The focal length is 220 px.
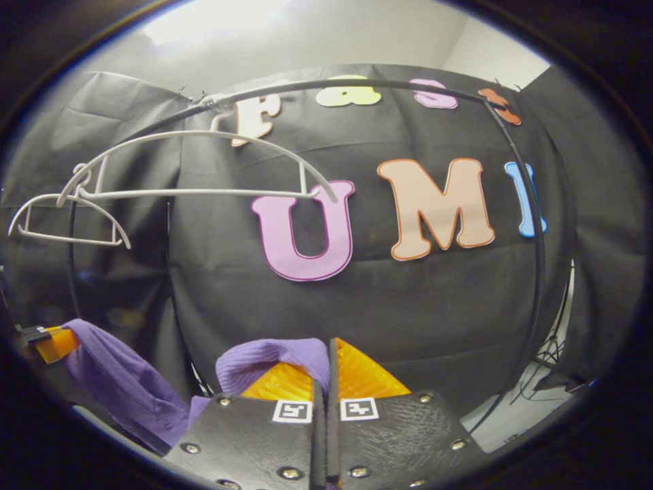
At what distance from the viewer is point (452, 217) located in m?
0.52

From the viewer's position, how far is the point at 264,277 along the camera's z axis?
581 millimetres

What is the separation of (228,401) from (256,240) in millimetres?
563

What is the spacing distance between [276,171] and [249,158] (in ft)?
0.41

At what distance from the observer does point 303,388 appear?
7.9 cm

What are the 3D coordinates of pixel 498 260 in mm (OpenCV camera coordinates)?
(508, 49, 494)

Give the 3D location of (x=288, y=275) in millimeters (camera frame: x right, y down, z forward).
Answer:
(-102, 93, 576)

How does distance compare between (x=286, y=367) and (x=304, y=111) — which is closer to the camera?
(x=286, y=367)

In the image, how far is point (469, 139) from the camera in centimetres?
53.1

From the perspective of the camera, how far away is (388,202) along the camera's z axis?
0.55 m

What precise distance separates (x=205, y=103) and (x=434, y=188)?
0.56m

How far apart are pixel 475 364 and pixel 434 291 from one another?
0.34 metres

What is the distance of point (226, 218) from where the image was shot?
60.3 cm

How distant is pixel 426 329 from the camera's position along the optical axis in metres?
0.52

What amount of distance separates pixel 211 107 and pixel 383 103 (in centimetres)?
61.6

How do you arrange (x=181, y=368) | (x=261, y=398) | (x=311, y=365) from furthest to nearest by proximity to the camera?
(x=181, y=368) → (x=311, y=365) → (x=261, y=398)

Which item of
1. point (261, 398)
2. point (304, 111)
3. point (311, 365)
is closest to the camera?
point (261, 398)

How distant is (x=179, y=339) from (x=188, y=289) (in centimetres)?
20.7

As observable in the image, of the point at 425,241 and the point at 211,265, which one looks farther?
the point at 211,265

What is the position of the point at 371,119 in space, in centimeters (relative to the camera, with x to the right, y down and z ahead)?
(14.5, -46.0, 58.3)

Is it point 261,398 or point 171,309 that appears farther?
point 171,309

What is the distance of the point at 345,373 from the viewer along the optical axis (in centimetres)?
9.2

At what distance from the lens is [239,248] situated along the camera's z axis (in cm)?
59.0
